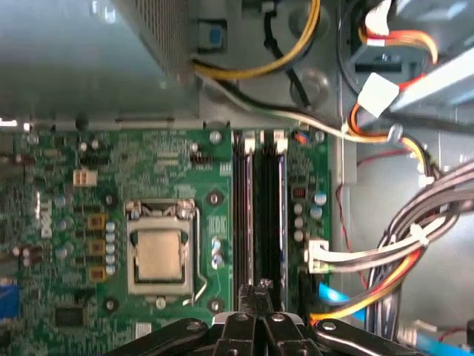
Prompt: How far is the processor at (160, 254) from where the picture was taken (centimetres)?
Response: 20.2 centimetres

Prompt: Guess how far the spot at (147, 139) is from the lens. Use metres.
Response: 0.210 metres

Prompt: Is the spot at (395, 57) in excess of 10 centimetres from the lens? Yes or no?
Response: yes

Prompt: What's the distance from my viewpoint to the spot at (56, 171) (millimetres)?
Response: 210 millimetres

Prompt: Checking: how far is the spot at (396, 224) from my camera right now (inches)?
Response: 6.3 inches

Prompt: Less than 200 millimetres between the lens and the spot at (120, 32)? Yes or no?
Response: yes

